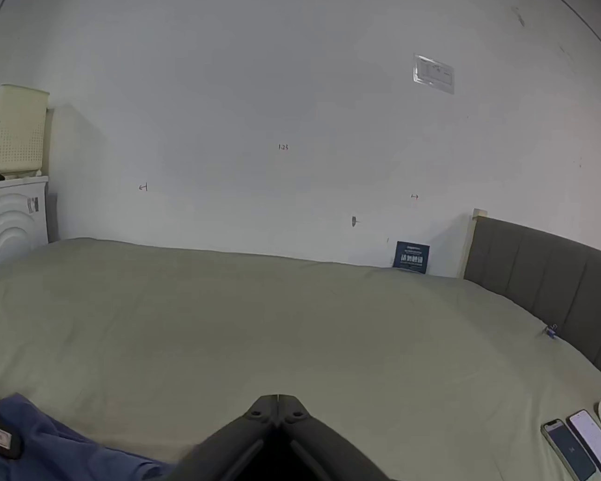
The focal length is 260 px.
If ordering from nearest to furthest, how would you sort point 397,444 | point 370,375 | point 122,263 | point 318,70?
point 397,444 < point 370,375 < point 122,263 < point 318,70

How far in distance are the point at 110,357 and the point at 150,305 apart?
203 mm

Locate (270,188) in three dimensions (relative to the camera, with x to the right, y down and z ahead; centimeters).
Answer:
(-12.4, -22.5, 112.7)

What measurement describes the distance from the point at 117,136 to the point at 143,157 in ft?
0.67

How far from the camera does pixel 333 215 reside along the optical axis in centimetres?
115.7

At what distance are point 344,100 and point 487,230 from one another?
840mm

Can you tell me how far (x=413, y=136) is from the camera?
3.628 ft

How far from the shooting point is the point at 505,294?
79.8 cm

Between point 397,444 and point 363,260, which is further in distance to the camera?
point 363,260

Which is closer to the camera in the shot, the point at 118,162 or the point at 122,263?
the point at 122,263

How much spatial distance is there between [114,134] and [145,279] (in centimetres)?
89.2

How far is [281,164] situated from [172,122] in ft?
1.79

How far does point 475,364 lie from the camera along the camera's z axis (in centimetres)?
42.6

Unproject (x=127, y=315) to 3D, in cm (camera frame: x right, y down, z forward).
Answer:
(-36.0, 14.5, 45.6)

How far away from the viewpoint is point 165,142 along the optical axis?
1.07 metres

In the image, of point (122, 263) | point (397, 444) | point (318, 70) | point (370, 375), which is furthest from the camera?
point (318, 70)

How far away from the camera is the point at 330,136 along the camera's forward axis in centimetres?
109.9

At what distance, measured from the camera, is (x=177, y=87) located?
1.02 m

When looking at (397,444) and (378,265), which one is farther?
(378,265)

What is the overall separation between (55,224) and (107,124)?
2.147 ft

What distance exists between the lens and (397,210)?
3.817 ft

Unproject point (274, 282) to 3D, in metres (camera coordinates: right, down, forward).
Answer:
(-0.078, 0.124, 0.774)

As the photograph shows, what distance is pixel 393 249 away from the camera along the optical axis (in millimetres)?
1191
